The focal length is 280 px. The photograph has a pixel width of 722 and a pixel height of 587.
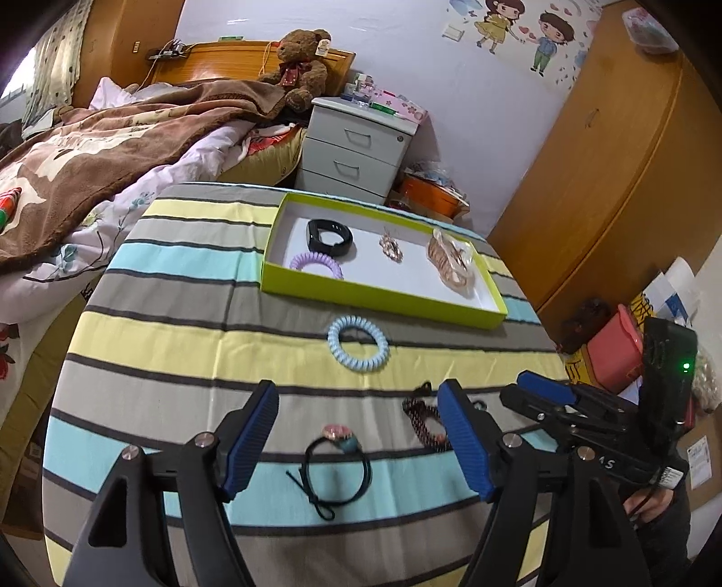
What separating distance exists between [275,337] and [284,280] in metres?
0.052

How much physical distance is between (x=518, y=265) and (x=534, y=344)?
2.633 feet

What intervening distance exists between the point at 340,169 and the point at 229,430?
1.078 m

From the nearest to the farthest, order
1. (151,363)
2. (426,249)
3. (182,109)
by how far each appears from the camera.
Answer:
(151,363), (426,249), (182,109)

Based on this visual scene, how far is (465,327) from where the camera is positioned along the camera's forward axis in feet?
0.999

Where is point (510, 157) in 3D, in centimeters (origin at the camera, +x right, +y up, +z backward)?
(80.2, 79.8, -112.4)

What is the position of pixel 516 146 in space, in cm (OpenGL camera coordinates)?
(82.0, 84.9, -107.0)

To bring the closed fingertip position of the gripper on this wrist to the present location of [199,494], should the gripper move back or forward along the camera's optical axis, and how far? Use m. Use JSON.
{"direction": "back", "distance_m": 0.080}

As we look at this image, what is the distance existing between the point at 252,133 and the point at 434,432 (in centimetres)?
100.0

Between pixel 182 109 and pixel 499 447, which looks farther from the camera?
pixel 182 109

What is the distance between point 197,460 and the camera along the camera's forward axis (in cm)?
6.2

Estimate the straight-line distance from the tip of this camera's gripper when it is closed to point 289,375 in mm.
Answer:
90

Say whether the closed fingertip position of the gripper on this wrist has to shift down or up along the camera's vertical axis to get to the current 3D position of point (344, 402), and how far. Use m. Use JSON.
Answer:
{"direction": "down", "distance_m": 0.034}

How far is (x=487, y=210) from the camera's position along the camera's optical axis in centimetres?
135.8

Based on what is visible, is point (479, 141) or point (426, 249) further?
point (479, 141)

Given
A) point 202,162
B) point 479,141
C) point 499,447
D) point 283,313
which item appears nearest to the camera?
point 499,447

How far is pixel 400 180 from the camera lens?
3.786ft

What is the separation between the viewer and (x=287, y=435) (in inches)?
6.79

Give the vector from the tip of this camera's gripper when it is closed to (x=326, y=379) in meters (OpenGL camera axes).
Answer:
(-0.023, -0.019, -0.080)

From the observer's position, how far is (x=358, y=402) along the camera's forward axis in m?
0.206

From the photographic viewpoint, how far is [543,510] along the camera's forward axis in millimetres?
170

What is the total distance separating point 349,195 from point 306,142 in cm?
28.3

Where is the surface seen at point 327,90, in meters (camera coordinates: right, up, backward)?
(-0.138, 1.047, -1.006)

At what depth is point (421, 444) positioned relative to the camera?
19.6 cm

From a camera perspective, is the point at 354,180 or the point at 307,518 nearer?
the point at 307,518

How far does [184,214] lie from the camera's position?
0.286 m

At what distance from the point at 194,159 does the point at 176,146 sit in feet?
0.491
